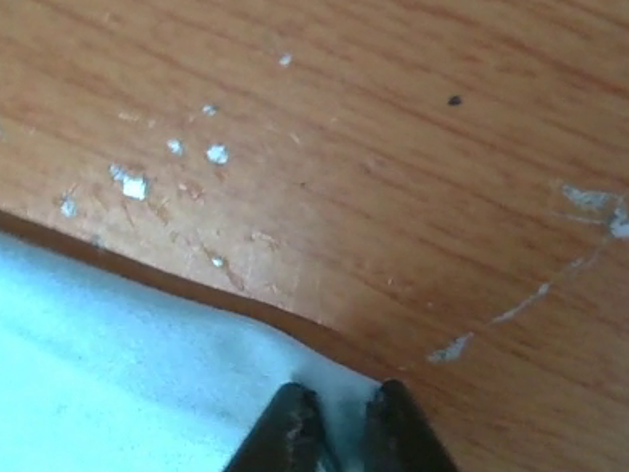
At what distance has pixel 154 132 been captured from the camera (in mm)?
94

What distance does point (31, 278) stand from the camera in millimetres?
103

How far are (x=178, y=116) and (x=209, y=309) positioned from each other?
0.030 m

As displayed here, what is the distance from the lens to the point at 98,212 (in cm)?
10.0

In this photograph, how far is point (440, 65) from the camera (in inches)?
3.21

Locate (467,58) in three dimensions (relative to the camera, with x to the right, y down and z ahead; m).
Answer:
(0.020, -0.023, 0.080)

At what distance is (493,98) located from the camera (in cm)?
8.1

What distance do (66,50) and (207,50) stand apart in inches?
0.89

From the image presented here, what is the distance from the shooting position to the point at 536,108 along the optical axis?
0.080m

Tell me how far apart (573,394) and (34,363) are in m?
0.086

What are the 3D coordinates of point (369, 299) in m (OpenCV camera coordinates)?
(0.008, 0.009, 0.094)

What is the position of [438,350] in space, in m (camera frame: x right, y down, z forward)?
(0.018, 0.017, 0.093)

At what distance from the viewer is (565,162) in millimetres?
82

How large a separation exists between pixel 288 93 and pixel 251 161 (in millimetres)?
11

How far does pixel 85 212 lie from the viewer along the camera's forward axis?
0.329 feet

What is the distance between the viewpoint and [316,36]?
0.084 metres

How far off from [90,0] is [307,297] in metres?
0.054

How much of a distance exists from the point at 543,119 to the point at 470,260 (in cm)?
2.2
